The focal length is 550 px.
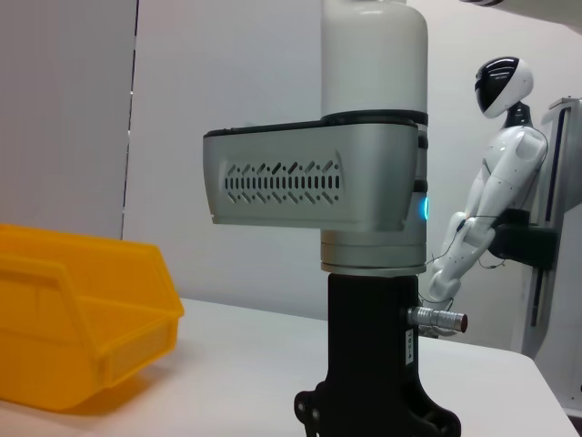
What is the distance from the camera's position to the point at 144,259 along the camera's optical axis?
1.765ft

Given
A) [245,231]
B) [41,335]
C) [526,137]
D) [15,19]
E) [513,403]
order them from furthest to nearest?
[526,137], [245,231], [15,19], [513,403], [41,335]

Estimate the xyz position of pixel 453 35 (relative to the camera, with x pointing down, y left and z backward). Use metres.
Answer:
(-0.766, -0.699, -2.322)

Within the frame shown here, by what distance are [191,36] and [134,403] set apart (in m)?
0.571

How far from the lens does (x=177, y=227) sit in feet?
2.842

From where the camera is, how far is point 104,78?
790 mm

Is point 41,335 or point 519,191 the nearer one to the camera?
point 41,335

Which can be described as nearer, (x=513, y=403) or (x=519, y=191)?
(x=513, y=403)

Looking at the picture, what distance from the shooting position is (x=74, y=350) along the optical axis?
41.9 centimetres

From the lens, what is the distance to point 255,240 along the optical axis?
2.764ft

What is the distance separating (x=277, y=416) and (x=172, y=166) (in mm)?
496

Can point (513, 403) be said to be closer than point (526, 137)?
Yes

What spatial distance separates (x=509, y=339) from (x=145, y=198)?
185.0 centimetres

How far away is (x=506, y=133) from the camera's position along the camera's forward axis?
1.851 m

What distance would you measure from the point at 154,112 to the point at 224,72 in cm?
12.7

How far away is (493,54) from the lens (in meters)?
2.301

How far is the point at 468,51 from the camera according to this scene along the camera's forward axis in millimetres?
2317

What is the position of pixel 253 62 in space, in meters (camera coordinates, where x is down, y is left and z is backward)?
(-0.235, 0.047, -0.827)

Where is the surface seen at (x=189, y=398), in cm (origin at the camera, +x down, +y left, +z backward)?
(15.7, 8.4, -49.0)

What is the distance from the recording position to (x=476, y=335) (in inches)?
90.72

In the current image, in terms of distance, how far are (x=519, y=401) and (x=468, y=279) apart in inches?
71.63

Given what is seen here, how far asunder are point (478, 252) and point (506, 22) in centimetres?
105.9

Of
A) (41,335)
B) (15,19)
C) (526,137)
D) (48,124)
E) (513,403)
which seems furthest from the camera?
(526,137)
